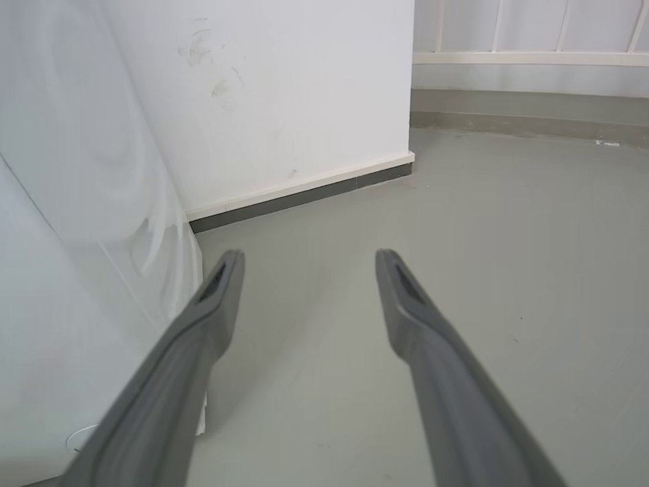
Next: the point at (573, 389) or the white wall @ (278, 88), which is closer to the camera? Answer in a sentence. Comparing the point at (573, 389) and the white wall @ (278, 88), the smaller distance from the camera belongs to the point at (573, 389).
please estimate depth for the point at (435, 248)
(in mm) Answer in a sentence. From the viewpoint of this photo, the point at (435, 248) is 808 millimeters away.
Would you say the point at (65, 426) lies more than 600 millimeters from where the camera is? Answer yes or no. no
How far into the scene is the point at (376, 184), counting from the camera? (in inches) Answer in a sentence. The depth of the point at (376, 184) is 41.4 inches.
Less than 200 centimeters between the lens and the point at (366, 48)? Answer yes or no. yes
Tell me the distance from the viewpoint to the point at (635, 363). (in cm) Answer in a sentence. The point at (635, 363) appears at a camera distance of 54.8 centimeters.
